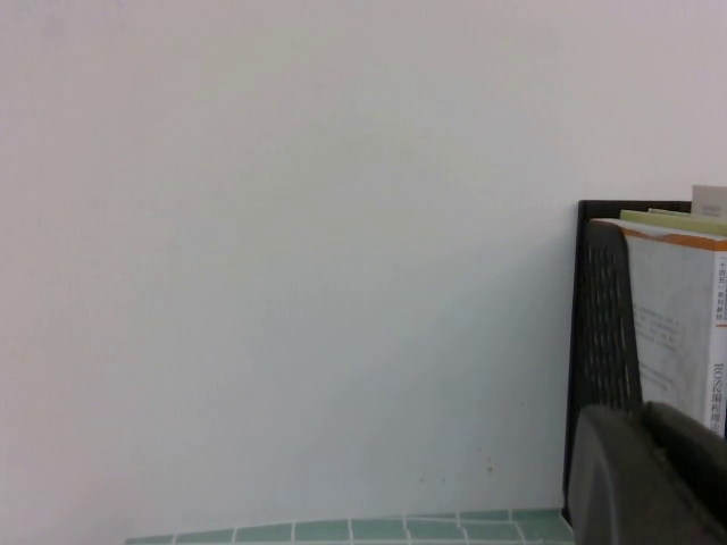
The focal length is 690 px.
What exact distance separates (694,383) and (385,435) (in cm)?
27.8

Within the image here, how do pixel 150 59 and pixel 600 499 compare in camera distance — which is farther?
pixel 150 59

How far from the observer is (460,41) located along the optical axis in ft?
1.811

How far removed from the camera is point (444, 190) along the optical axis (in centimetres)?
57.2

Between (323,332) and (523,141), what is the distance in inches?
9.04

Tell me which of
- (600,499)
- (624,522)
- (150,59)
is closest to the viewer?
(624,522)

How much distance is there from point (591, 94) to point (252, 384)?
369 millimetres

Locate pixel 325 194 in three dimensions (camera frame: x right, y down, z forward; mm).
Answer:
(-33, -71, 559)

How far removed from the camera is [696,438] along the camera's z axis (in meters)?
0.098

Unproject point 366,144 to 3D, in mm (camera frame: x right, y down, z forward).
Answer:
(0, -110, 556)

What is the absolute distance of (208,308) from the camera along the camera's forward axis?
1.846 feet

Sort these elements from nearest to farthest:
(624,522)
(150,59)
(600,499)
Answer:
(624,522) → (600,499) → (150,59)

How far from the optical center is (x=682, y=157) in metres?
0.595

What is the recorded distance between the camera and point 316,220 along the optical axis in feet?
1.843

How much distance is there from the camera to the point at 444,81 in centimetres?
55.5

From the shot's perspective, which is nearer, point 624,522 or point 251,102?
point 624,522

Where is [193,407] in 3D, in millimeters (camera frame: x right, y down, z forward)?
(-143, 104, 577)

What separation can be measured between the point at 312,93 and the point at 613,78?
24.8cm

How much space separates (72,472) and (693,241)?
1.628ft

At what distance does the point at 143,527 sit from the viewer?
0.589m

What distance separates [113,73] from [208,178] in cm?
10.2

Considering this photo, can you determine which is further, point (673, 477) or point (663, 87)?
point (663, 87)

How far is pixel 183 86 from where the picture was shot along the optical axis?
53.0 centimetres
